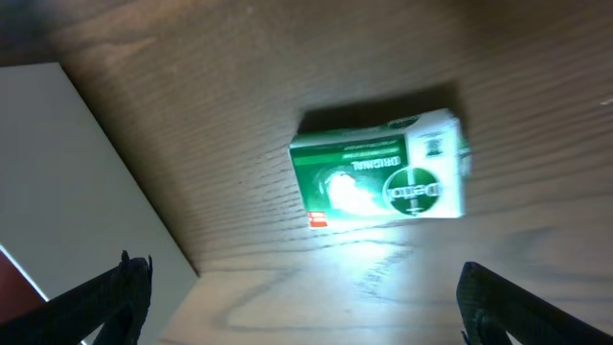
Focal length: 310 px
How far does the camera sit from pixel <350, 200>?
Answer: Roughly 0.170 metres.
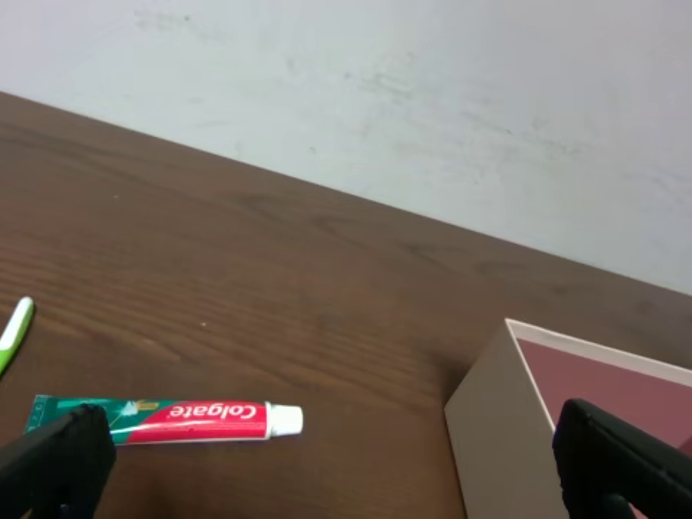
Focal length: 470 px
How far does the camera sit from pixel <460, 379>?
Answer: Roughly 0.385 metres.
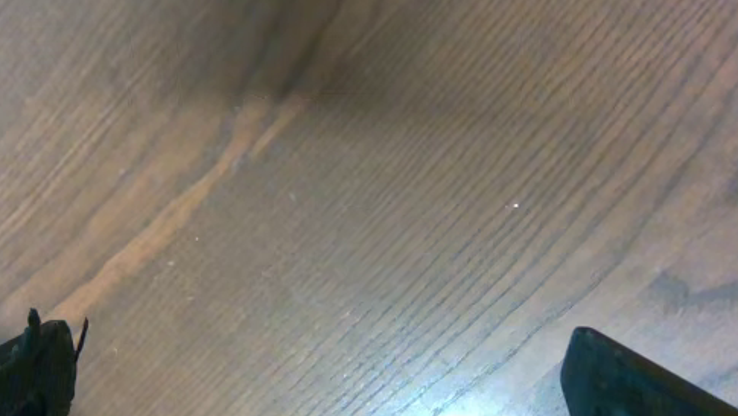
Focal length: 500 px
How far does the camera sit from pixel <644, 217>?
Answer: Roughly 0.246 metres.
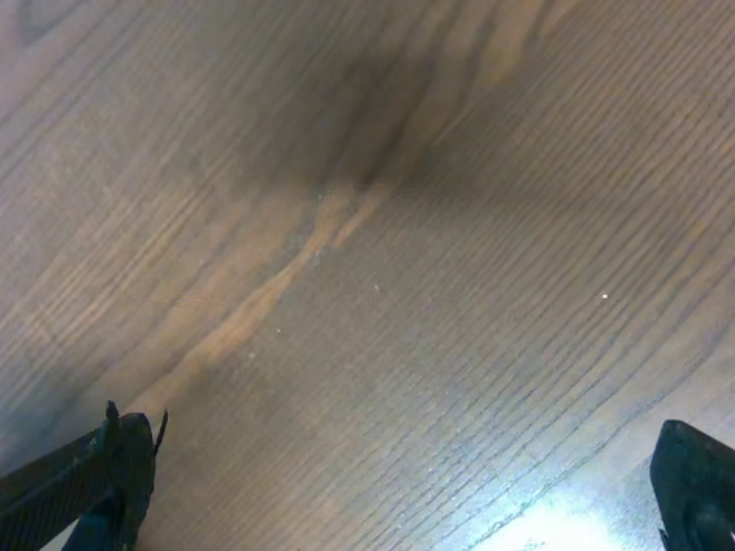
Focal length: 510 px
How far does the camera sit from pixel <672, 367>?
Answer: Roughly 0.225 metres.
